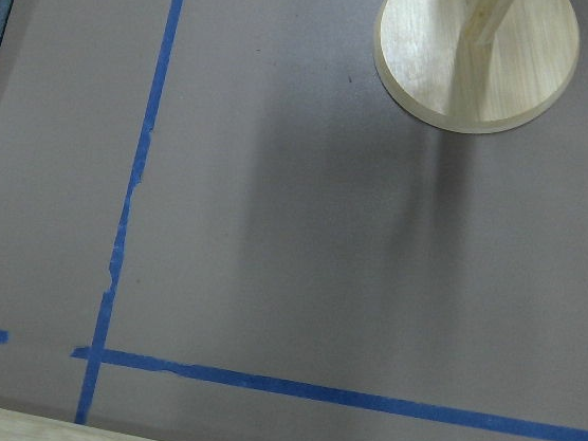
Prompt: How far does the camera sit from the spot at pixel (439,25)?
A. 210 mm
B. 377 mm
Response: B

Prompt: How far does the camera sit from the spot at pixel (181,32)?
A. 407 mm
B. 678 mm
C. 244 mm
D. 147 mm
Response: A

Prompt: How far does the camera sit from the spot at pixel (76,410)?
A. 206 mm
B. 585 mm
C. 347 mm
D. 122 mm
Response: C

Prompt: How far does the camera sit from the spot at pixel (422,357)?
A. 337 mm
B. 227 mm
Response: A

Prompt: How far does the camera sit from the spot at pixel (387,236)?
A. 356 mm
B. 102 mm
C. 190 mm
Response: A

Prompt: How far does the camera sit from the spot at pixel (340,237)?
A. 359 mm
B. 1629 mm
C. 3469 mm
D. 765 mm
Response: A

